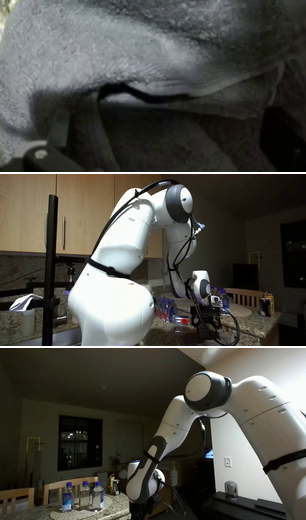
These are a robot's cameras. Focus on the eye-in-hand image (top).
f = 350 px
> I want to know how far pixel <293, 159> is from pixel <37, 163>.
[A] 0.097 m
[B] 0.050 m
A
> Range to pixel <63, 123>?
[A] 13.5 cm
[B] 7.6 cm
A
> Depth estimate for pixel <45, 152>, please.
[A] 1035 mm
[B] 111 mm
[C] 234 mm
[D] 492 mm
B
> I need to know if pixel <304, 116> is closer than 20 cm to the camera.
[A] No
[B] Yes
A
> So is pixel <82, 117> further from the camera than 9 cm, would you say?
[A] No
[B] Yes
B
